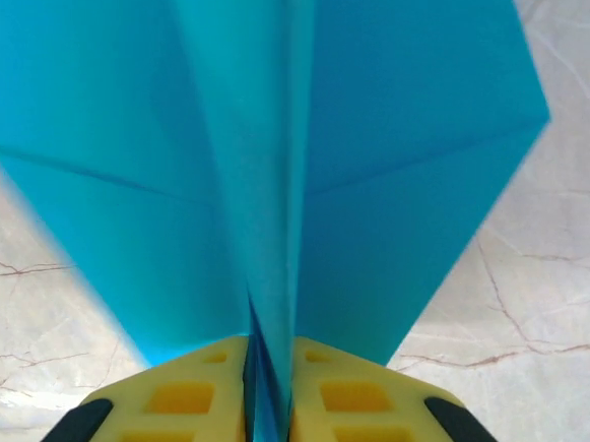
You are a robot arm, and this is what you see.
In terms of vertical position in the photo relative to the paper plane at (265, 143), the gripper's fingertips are further down.
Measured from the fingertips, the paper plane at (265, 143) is 2 in away.
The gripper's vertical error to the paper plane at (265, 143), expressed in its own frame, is 2 in up.
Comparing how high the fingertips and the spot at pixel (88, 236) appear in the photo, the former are lower.
